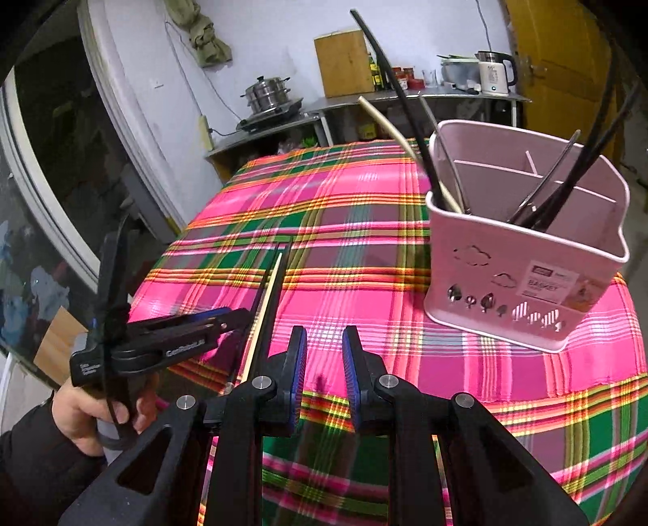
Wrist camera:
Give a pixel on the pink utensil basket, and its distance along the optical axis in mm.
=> (523,259), 108 mm
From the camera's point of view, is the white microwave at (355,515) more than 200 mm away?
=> not in this picture
